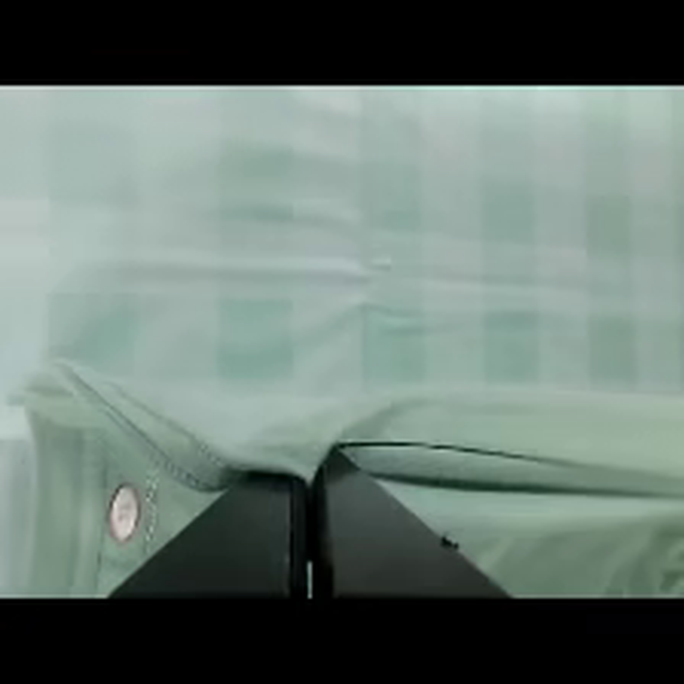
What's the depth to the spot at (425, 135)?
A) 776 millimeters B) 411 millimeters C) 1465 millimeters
B

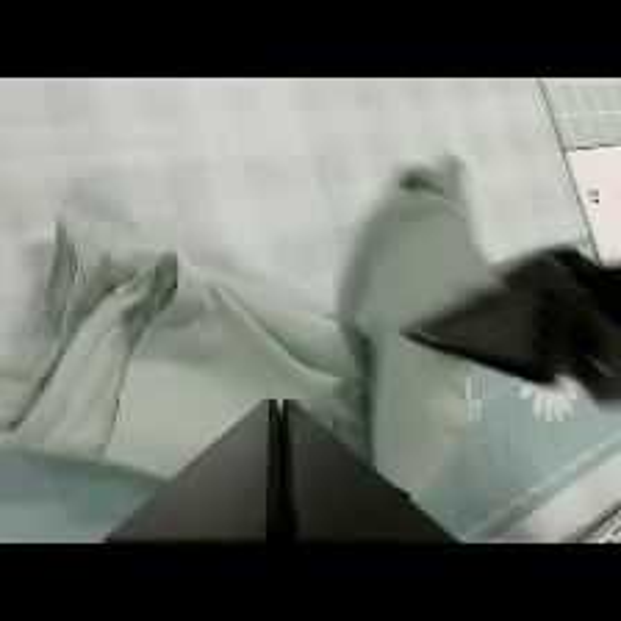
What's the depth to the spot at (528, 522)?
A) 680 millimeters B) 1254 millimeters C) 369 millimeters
A

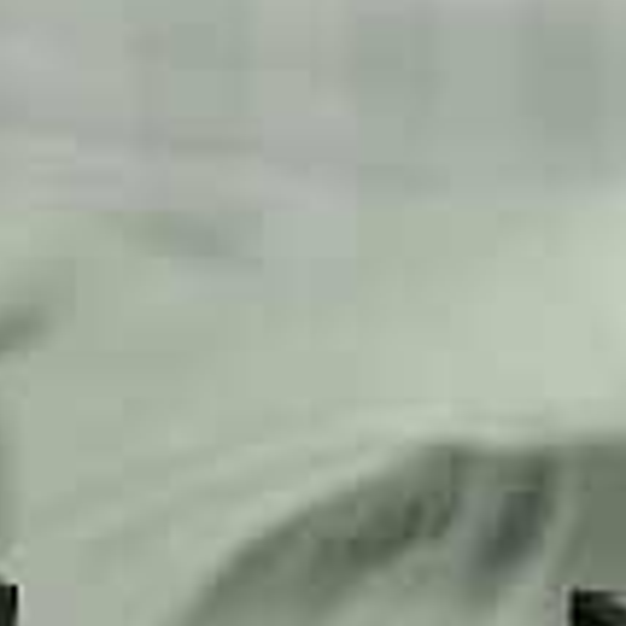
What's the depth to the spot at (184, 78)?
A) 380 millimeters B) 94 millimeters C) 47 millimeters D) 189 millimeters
A

